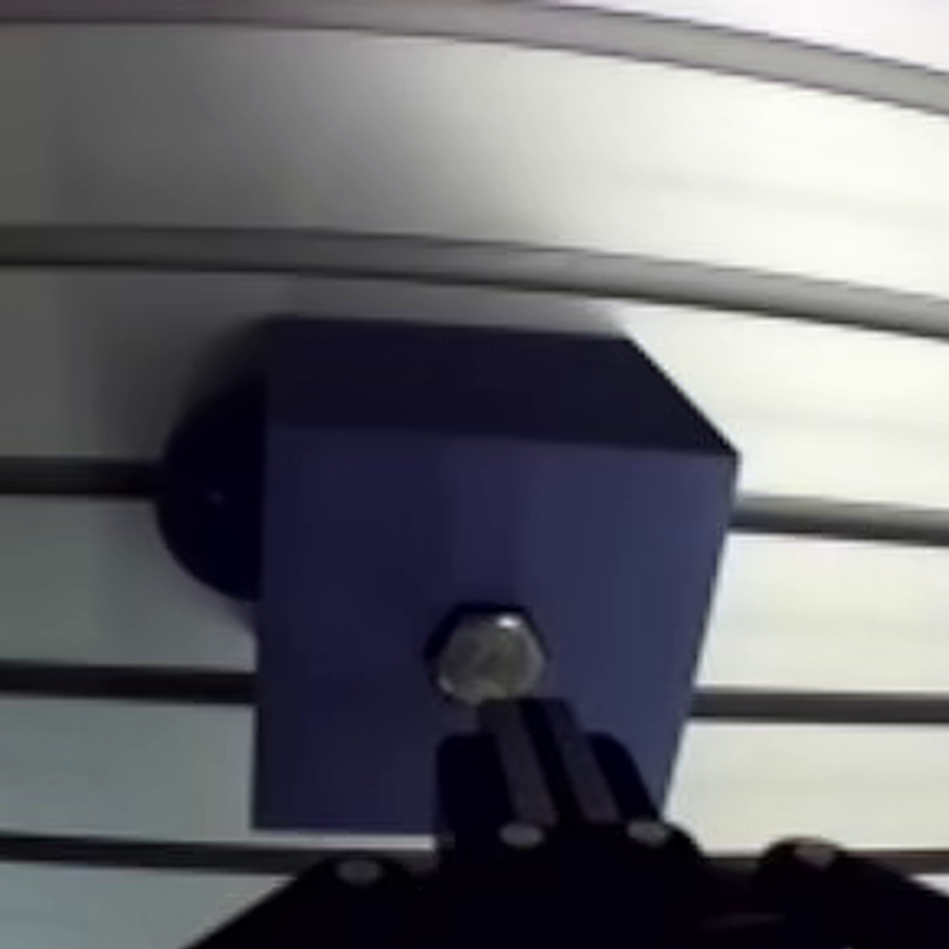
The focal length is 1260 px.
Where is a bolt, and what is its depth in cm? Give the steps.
Location: (489, 656)
Opposite edges: (433, 659), (544, 659)
Size in the image = 544 − 433 = 111 px
True size ≈ 1.8 cm
Distance from the camera = focal length × true size / size in the image = 1260 × 1.8 / 111 = 20.4 cm
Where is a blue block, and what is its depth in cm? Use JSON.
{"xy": [381, 541], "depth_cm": 19.4}
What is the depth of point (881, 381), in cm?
25.3
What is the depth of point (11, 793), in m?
0.301
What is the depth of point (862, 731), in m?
0.296
